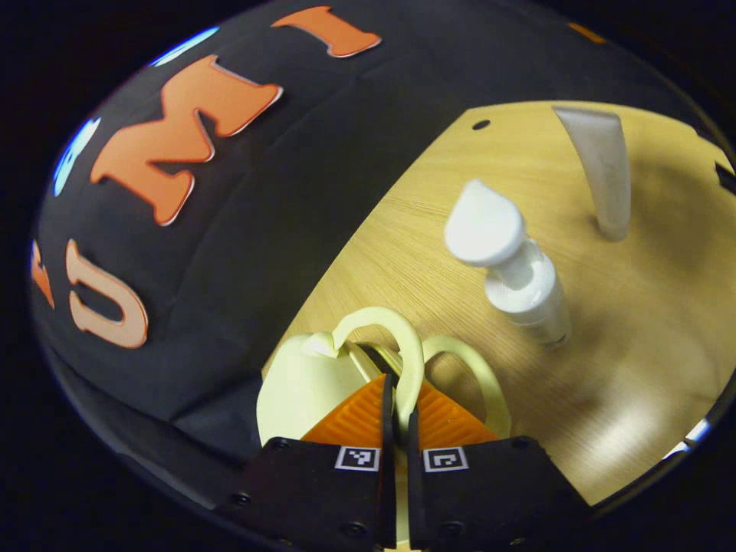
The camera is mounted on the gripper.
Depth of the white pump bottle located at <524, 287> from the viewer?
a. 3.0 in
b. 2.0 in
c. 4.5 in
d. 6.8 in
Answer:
c
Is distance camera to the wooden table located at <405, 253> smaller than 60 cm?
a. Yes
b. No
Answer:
a
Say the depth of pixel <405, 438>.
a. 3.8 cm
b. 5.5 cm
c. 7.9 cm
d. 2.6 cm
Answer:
c
